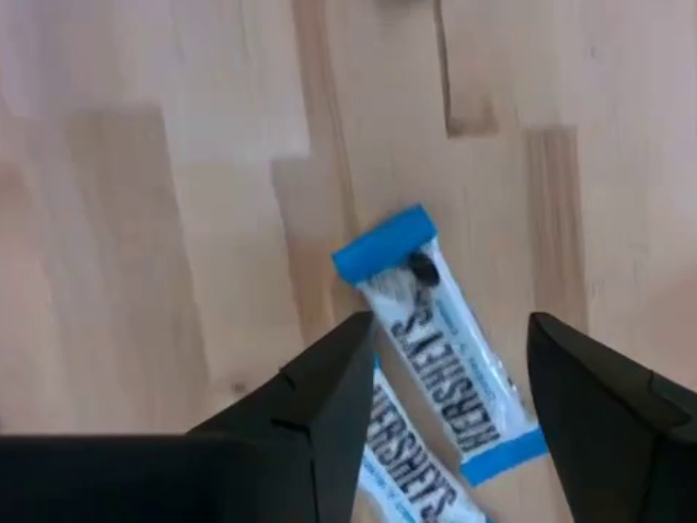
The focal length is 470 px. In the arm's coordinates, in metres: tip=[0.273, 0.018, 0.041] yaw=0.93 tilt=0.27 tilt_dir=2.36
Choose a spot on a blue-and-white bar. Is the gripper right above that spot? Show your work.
Blue-and-white bar: pixel (439, 353)
Where the gripper would land: (445, 304)
Error right in the picture ≈ -0.002 m
Error up in the picture ≈ -0.015 m
Picture right, in the arm's axes = (cos(yaw), sin(yaw)) = (cos(0.93), sin(0.93)) = (0.598, 0.802)
Picture up, in the arm's axes = (-sin(yaw), cos(yaw)) = (-0.802, 0.598)
Move = error right × picture right + error up × picture up = -0.002 × (0.598, 0.802) + (-0.015) × (-0.802, 0.598) = (0.011, -0.011) m
New position = tip + move = (0.273, 0.018) + (0.011, -0.011) = (0.284, 0.007) m
Distance to move = √(0.011² + (-0.011)²) = 0.016 m
Lined up (within 0.02 m)? 0.016 < 0.02, so yes
